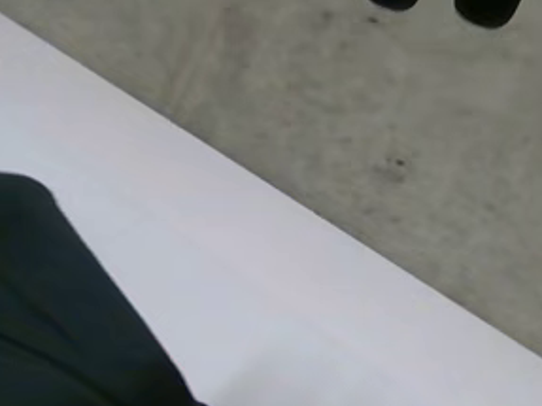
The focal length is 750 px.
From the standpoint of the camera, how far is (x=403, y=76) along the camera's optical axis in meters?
0.607

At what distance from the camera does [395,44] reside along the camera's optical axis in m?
0.603

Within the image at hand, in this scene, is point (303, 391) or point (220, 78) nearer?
point (303, 391)

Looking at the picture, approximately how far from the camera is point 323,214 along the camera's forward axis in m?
0.660

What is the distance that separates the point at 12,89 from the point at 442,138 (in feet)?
1.128

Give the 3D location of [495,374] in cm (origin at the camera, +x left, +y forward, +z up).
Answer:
(-16.6, 54.4, -12.7)

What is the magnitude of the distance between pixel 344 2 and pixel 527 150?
0.621ft

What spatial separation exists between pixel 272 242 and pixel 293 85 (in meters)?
0.158

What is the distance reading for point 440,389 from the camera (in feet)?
1.638

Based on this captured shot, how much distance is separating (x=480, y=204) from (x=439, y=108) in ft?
0.280

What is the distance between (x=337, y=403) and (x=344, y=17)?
321 millimetres

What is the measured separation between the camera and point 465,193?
60.7cm

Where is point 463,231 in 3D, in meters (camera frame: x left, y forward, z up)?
(-0.160, 0.615, -0.023)

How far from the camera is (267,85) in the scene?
0.655 meters

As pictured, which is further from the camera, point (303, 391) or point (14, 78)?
point (14, 78)

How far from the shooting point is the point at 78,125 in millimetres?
578

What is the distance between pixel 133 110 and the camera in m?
0.642

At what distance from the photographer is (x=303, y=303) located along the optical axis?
51.4 centimetres

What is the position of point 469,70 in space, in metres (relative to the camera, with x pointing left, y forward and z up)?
(-0.156, 0.584, 0.104)

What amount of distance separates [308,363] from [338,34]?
0.944ft
